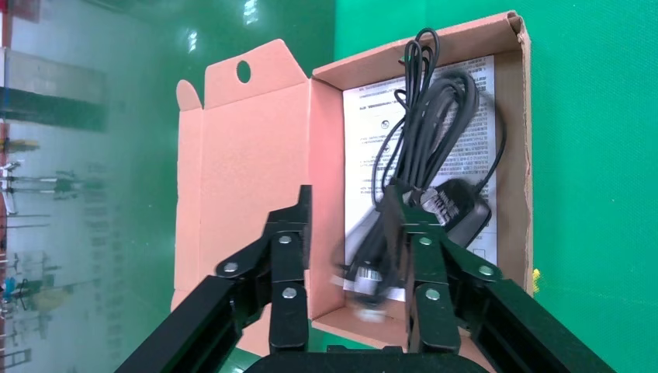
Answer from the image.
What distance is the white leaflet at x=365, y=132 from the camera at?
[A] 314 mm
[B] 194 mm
[A]
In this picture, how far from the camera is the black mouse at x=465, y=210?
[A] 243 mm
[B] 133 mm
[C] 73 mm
[A]
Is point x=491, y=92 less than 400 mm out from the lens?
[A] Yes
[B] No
[A]
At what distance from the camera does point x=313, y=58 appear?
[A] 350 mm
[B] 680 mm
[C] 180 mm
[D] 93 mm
[A]
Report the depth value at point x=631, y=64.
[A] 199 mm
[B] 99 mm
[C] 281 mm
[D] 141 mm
[A]
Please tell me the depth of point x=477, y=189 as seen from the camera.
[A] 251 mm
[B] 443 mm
[A]
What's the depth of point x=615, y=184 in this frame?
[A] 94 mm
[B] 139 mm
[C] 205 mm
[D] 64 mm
[C]
